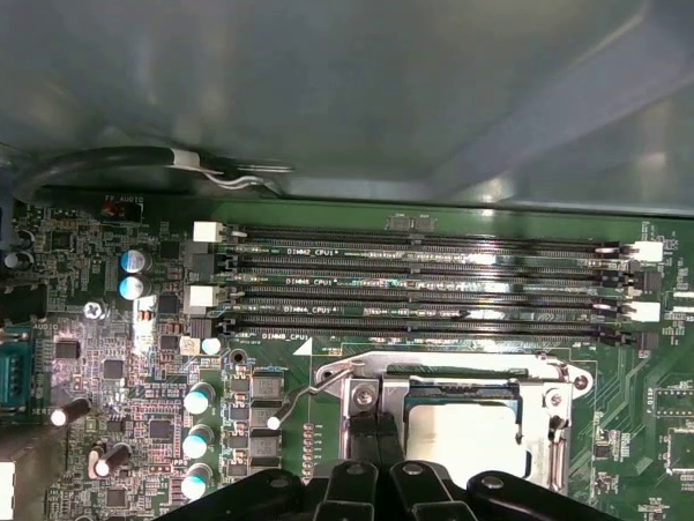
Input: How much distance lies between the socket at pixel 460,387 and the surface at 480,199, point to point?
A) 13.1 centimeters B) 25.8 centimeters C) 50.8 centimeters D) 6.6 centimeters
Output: D) 6.6 centimeters
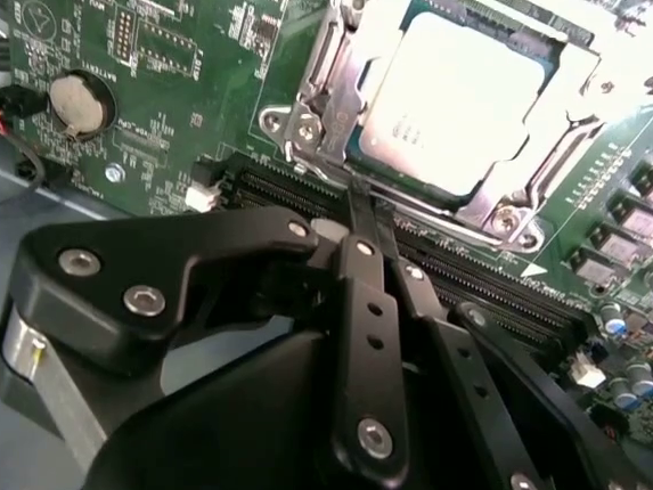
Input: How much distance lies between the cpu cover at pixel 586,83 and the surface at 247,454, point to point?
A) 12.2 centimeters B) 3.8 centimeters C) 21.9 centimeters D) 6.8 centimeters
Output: A) 12.2 centimeters
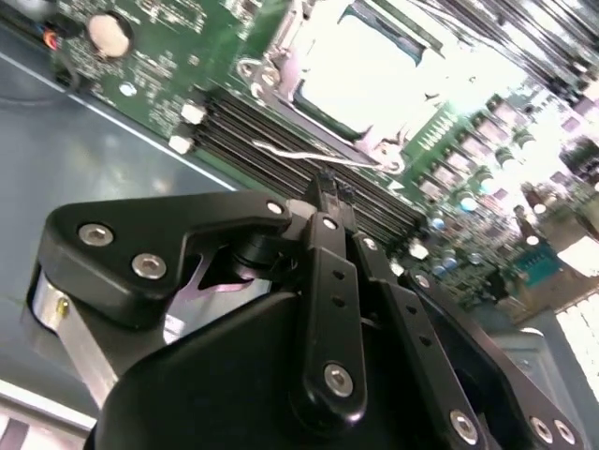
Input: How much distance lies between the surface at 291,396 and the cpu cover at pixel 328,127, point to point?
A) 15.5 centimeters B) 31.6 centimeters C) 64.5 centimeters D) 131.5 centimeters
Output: A) 15.5 centimeters
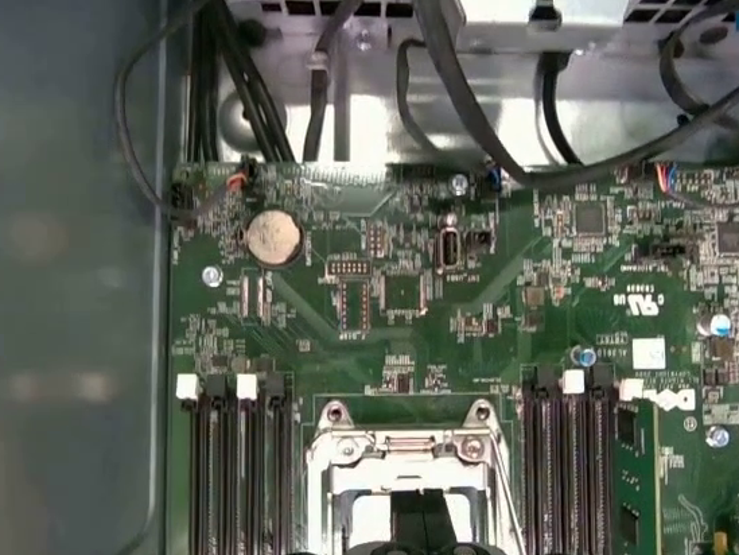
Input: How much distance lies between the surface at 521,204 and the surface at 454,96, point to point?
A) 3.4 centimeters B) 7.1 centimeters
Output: B) 7.1 centimeters
